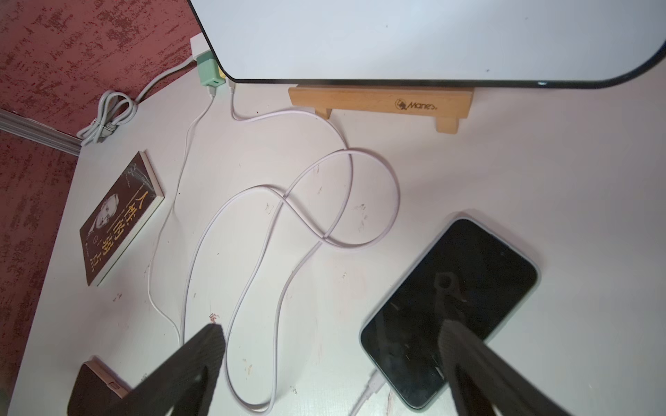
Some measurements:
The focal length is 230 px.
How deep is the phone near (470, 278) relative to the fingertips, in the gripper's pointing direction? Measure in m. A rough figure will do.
About 0.09 metres
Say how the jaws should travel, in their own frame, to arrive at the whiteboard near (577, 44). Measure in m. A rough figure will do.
Right 0.16 metres, up 0.11 metres, forward 0.12 metres
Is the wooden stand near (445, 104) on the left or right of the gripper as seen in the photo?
Right
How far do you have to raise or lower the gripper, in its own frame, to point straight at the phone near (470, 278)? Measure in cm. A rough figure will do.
Down 5 centimetres
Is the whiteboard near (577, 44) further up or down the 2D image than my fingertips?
Up
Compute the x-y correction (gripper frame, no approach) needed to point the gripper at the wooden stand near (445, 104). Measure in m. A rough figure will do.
Right 0.10 metres, up 0.07 metres
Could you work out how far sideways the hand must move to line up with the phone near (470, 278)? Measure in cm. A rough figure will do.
Right 12 centimetres
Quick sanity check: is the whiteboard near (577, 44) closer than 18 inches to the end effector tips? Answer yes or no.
Yes
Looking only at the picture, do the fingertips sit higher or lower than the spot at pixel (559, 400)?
Higher
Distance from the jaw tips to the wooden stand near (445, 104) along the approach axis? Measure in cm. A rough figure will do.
About 15 centimetres
